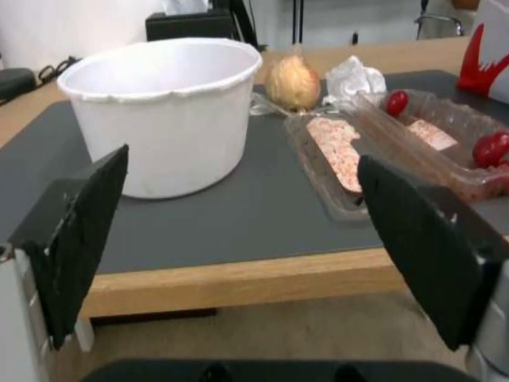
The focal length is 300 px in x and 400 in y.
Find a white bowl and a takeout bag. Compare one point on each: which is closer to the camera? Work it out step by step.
White bowl: pixel (170, 99), depth ≈ 26.4 cm
Takeout bag: pixel (487, 76), depth ≈ 45.6 cm
Compare the depths: 26.4 < 45.6
Closer: white bowl
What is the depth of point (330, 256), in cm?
24.5
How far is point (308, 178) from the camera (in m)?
0.332
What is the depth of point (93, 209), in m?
0.094
